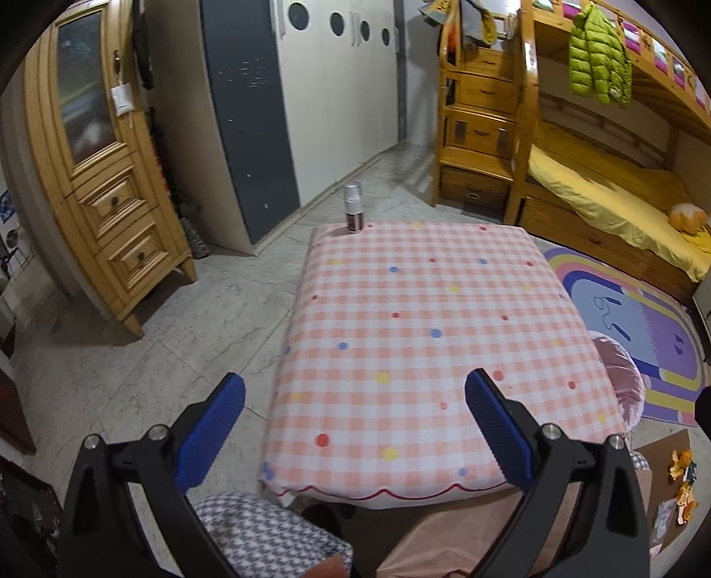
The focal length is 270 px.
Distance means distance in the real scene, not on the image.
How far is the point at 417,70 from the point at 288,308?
8.445 ft

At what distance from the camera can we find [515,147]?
1.22 meters

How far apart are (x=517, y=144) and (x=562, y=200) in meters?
0.46

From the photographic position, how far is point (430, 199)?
151.5 cm

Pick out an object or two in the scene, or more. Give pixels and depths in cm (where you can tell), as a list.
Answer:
- wooden cabinet (97, 178)
- small spray bottle (353, 207): 48.1 cm
- pink bag-lined bin (622, 378)

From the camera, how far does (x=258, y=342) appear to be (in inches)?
34.52

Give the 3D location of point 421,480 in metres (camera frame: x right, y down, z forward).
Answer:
(0.065, 0.174, 0.217)

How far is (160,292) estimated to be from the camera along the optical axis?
1.08 m

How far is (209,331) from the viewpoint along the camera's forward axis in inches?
35.99

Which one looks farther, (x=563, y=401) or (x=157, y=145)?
(x=157, y=145)

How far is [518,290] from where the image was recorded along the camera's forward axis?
1.257 feet

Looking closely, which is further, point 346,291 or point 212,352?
point 212,352

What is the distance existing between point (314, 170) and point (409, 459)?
145.5 centimetres

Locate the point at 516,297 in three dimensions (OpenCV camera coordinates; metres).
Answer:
(0.254, -0.005, 0.374)

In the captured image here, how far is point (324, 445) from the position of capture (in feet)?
0.82

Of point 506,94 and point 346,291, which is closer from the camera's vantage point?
point 346,291

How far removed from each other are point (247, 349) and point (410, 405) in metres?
0.72

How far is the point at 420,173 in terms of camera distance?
6.039ft
